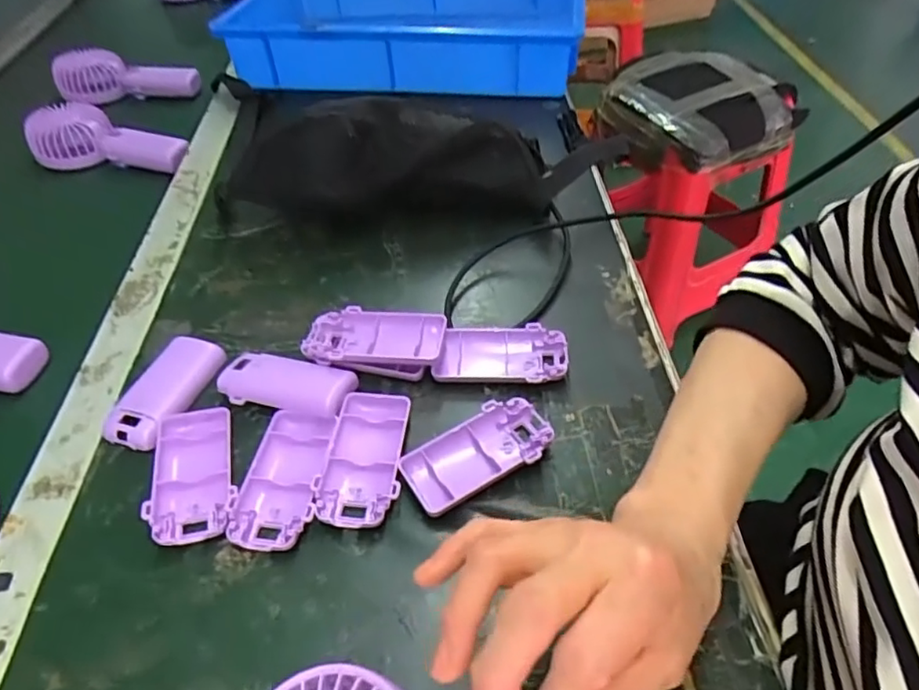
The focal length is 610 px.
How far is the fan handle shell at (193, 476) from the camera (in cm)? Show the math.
Opposite edges: (189, 411), (189, 544)
True size ≈ 8.3 cm
Size in the image = 544 - 411 = 133 px
Distance = focal length · true size / size in the image = 610 · 8.3 / 133 = 38.1 cm
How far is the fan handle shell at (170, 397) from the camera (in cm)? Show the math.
Opposite edges: (208, 341), (118, 444)
True size ≈ 9.7 cm
Size in the image = √((208 - 118)² + (444 - 341)²) = 137 px
Distance = focal length · true size / size in the image = 610 · 9.7 / 137 = 43.2 cm
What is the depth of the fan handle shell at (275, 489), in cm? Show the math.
Opposite edges: (297, 412), (262, 552)
True size ≈ 8.9 cm
Size in the image = √((297 - 262)² + (552 - 412)²) = 144 px
Distance = focal length · true size / size in the image = 610 · 8.9 / 144 = 37.7 cm
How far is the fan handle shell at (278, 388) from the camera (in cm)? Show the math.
Opposite edges: (220, 372), (355, 390)
True size ≈ 9.5 cm
Size in the image = √((355 - 220)² + (390 - 372)²) = 136 px
Distance = focal length · true size / size in the image = 610 · 9.5 / 136 = 42.6 cm
